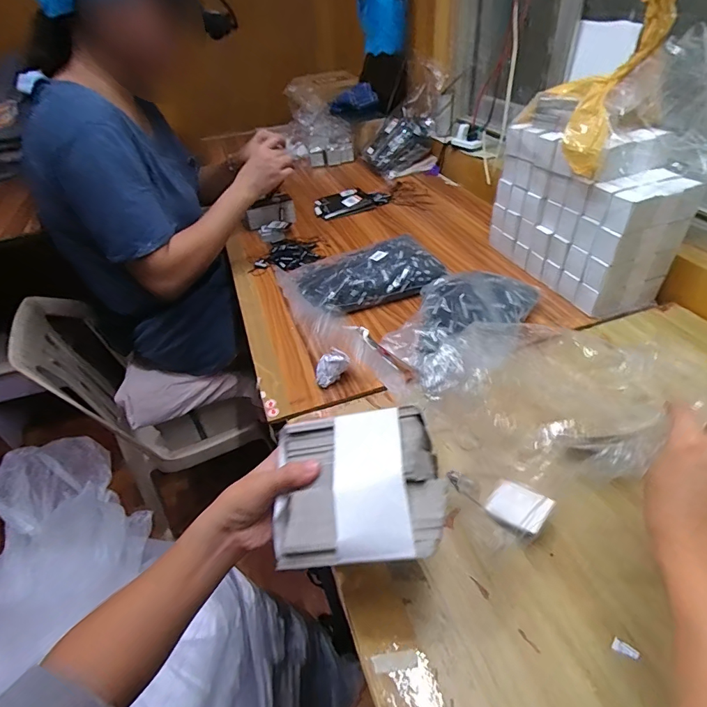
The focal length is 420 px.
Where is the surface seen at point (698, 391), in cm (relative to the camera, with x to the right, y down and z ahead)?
(41.0, 4.5, 49.9)

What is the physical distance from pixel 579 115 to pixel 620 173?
9.6 centimetres

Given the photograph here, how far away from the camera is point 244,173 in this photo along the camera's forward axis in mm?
776

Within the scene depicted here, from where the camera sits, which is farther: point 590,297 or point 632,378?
point 590,297

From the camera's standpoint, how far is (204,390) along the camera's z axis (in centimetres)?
98.1

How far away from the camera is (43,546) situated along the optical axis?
760 mm

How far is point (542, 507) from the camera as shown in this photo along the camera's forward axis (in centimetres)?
38.2

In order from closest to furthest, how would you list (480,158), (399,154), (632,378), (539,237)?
(632,378) → (539,237) → (480,158) → (399,154)

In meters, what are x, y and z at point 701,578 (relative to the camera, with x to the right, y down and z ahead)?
(0.197, 0.128, 0.238)

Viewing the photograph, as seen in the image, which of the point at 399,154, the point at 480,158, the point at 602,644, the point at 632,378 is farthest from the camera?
the point at 399,154

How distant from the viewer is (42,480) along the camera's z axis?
849 millimetres

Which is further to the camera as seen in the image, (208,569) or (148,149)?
(148,149)

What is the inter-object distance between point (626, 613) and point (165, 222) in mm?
809

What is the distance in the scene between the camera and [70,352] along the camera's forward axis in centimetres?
109.7

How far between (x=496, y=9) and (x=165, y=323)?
1049mm

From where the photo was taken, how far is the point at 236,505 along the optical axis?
327mm

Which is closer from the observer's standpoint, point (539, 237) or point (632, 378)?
point (632, 378)

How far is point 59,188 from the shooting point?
65.6cm

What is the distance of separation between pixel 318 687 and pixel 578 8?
1.463m

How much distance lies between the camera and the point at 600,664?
317mm

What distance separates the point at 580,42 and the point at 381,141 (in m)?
0.528

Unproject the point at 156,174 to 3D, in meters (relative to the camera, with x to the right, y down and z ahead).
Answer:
(-0.352, -0.319, 0.749)

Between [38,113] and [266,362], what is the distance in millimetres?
535
